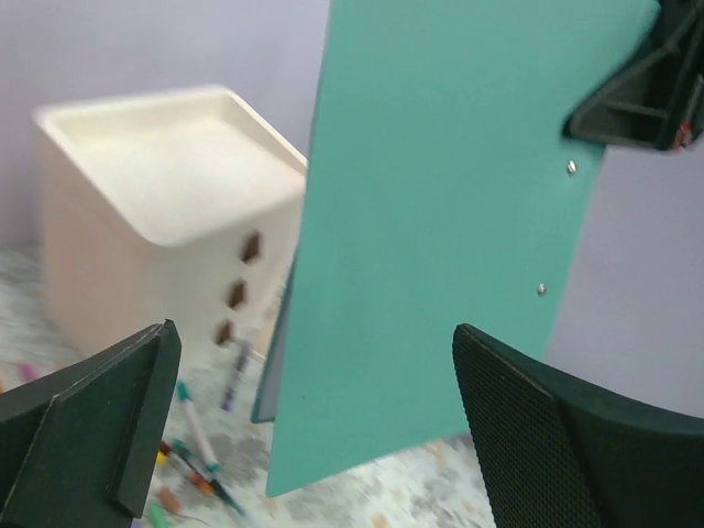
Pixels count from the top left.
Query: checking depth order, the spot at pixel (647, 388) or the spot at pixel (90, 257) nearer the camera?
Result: The spot at pixel (90, 257)
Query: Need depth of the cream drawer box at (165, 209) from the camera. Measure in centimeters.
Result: 45.1 centimeters
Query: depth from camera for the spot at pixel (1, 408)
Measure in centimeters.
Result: 7.4 centimeters
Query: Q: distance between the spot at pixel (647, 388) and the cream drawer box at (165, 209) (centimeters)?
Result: 82.1 centimeters
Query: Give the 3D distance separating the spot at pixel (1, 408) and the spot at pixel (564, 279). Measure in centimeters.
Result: 34.8 centimeters
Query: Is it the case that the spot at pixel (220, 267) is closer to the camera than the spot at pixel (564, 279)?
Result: No
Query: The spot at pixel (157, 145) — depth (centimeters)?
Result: 52.6 centimeters
